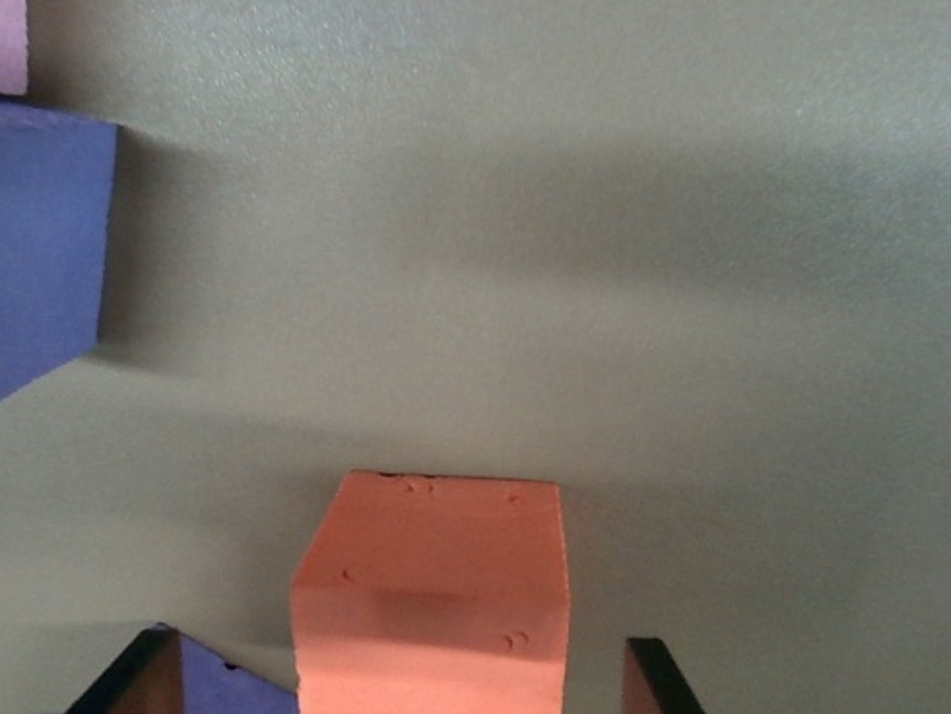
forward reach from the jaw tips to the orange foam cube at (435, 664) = 6 millimetres
